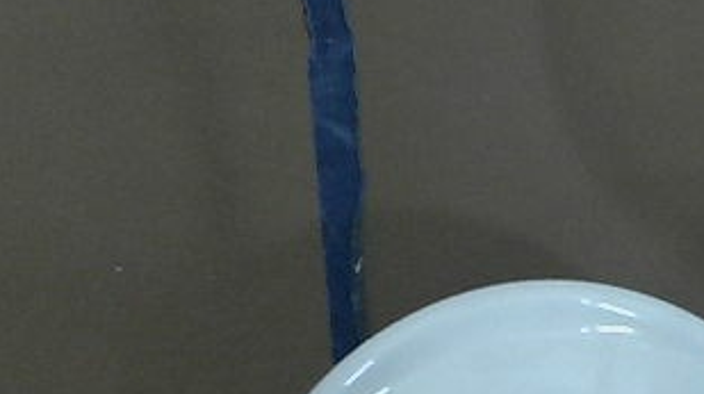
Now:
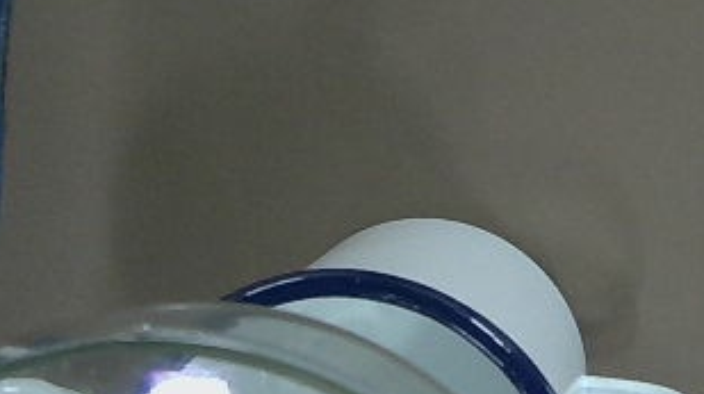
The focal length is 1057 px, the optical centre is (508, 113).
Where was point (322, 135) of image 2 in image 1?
out of view
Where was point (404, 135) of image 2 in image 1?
out of view
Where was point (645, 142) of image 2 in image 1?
out of view
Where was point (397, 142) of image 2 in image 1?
out of view
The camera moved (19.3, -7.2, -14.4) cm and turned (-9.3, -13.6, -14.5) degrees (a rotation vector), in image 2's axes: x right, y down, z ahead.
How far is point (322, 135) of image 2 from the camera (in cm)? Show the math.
Same point in image 1: out of view, so can't triangulate
Depth ≈ 34.1 cm
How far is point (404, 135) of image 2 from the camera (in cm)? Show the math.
Same point in image 1: out of view, so can't triangulate
Depth ≈ 33.7 cm
